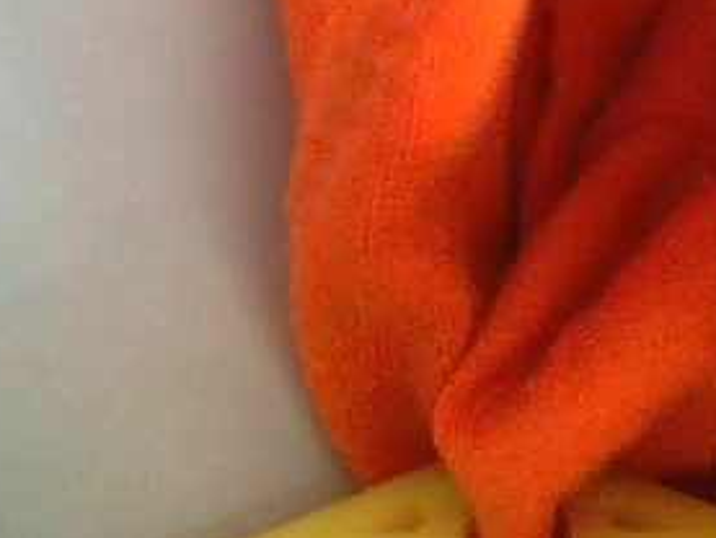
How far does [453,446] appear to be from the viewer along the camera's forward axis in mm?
72

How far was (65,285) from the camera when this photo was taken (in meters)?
0.07

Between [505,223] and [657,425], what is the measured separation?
0.02m

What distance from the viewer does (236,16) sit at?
7.1 cm

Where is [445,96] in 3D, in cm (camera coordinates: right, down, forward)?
(0.6, -1.1, 6.5)

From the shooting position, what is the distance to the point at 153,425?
7.5 centimetres

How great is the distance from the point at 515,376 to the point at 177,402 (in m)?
0.02

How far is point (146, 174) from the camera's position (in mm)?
70

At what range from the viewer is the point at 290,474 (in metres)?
0.08

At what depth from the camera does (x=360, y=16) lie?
0.07 m

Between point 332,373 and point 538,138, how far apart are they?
2.3 centimetres

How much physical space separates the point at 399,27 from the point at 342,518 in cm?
4.0

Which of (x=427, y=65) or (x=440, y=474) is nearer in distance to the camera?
(x=427, y=65)

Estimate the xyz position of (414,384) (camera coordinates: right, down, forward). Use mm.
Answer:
(4, 8, 77)

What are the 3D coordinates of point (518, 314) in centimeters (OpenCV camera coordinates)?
(1.1, 0.3, 7.2)

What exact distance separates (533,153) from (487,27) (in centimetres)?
1.4

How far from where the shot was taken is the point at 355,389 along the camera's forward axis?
7.8cm

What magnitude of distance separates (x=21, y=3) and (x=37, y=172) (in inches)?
0.40

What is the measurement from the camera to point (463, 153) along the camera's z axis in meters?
0.07
